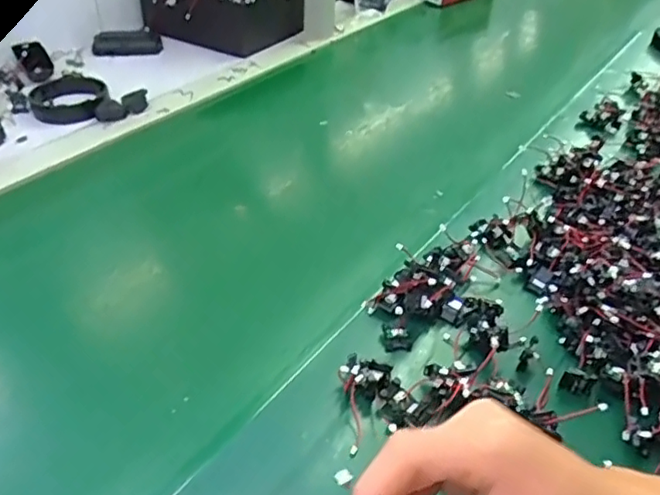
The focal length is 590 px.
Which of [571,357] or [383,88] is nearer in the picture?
[571,357]

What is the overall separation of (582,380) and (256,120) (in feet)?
2.893

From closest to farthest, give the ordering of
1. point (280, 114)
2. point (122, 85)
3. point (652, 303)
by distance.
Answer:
point (652, 303), point (122, 85), point (280, 114)

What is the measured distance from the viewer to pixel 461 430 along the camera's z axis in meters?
0.248

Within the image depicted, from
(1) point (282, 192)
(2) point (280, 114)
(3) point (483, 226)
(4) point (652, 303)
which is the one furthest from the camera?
(1) point (282, 192)

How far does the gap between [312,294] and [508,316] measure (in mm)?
959

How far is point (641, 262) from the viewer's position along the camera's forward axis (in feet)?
1.629

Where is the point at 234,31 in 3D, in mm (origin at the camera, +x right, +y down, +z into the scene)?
(-153, -345, 941)

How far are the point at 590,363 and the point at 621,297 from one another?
59 mm

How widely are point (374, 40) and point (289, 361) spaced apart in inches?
31.71

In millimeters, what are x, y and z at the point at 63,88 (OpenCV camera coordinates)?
(-366, -218, 799)

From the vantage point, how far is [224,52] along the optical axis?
0.966 m

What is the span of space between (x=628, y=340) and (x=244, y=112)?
0.877 metres

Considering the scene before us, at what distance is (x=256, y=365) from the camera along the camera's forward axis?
1569 millimetres

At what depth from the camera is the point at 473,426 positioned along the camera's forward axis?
25.0cm

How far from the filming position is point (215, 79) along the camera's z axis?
891 mm

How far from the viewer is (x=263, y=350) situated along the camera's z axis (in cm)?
154.6

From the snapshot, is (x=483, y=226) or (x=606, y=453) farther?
(x=483, y=226)

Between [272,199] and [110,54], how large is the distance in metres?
0.516

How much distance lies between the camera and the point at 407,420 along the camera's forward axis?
0.403 metres

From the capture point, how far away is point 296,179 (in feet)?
4.232

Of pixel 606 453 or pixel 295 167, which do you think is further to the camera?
pixel 295 167

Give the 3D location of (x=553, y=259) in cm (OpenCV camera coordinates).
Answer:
(19.9, 1.1, 53.6)
